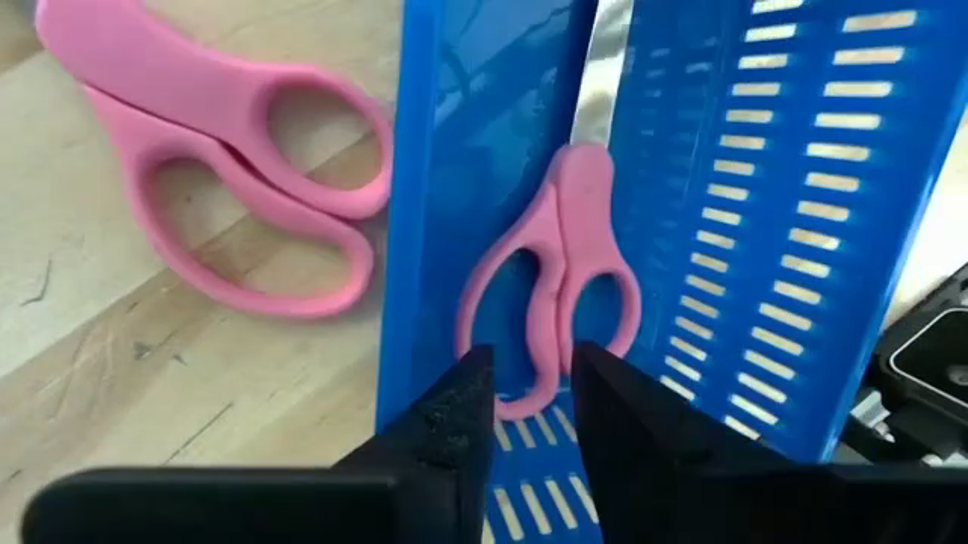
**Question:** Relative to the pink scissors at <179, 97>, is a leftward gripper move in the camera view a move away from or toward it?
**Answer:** Toward

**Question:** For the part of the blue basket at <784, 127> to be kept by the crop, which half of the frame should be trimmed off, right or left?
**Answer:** Left

